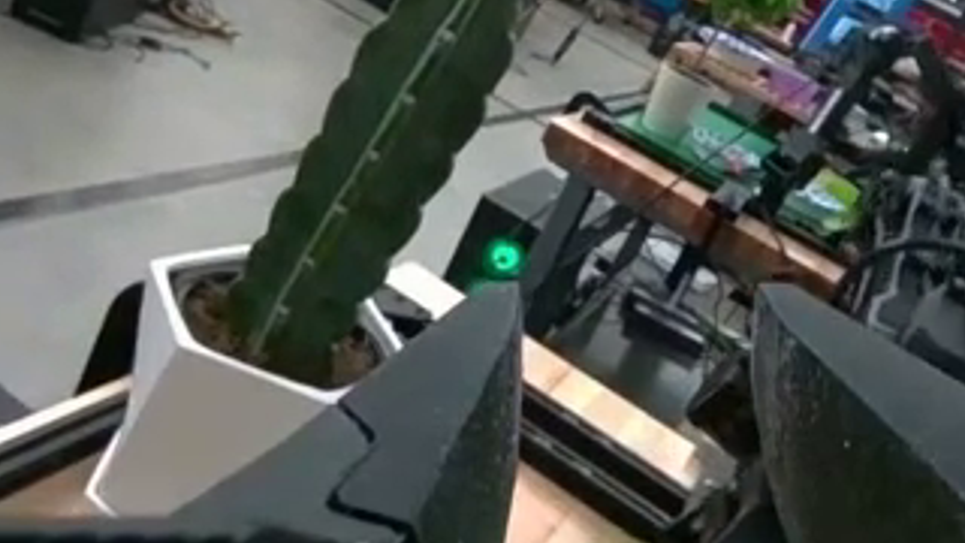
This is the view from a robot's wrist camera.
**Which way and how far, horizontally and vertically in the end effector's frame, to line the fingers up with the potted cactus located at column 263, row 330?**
left by 15.8 cm, down by 18.9 cm

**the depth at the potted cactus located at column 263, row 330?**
48.1 cm

